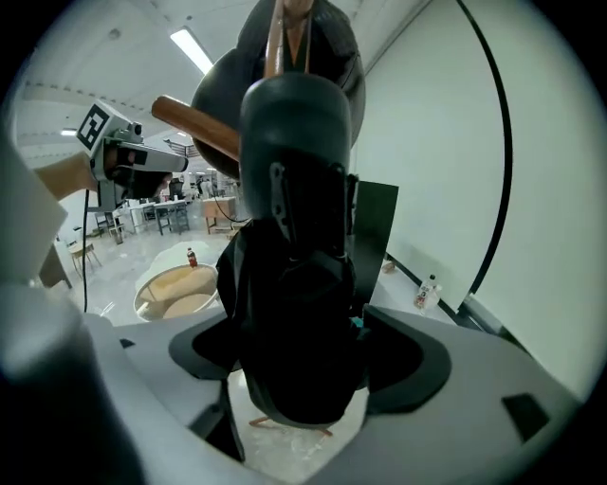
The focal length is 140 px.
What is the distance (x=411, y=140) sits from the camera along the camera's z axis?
0.795 metres

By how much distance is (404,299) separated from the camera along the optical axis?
76.8 cm

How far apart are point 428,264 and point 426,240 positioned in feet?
0.534

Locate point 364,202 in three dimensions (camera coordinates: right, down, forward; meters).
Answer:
(0.257, -0.163, 0.576)

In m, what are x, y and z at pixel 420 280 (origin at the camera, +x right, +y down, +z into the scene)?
(0.810, 0.285, 0.821)

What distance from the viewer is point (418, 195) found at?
0.825 metres

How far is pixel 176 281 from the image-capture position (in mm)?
818

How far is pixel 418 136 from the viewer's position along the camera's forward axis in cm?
71.4

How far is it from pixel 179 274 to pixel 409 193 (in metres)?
1.814

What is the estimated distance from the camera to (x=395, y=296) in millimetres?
808

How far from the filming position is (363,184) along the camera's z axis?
0.548m

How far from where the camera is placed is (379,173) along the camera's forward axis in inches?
50.87

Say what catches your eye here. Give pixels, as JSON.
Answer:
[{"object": "folded black umbrella", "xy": [294, 283]}]
